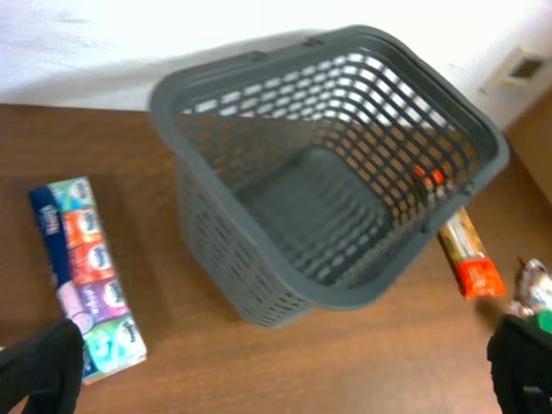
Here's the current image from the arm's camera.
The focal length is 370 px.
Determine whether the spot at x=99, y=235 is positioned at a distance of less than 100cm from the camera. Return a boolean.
True
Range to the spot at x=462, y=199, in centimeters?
42.7cm.
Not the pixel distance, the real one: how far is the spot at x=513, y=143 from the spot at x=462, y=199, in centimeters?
80.3cm.
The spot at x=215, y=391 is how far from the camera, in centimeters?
49.9cm.
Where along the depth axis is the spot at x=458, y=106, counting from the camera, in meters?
0.543m.
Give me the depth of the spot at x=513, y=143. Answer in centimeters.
104.6cm.
